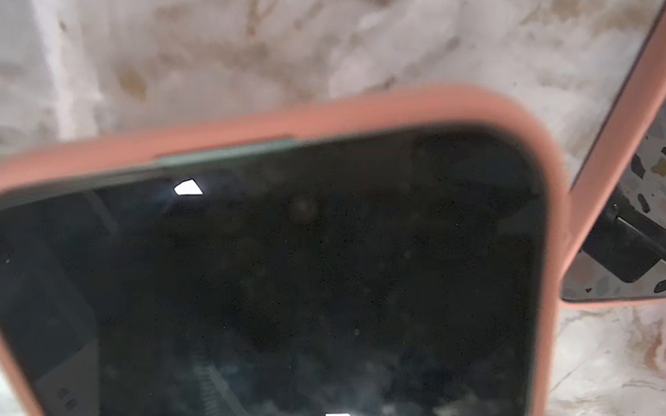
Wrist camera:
Which sits further from the lens, the spot at pixel [614, 58] or the spot at pixel [14, 2]?

the spot at pixel [614, 58]

Which sits further from the lens, the spot at pixel [643, 407] or the spot at pixel [618, 210]?

the spot at pixel [643, 407]

Which sits further from the lens, the spot at pixel [124, 88] or the spot at pixel [551, 38]?

the spot at pixel [551, 38]

Give me the depth of the spot at pixel [413, 14].

~98 millimeters

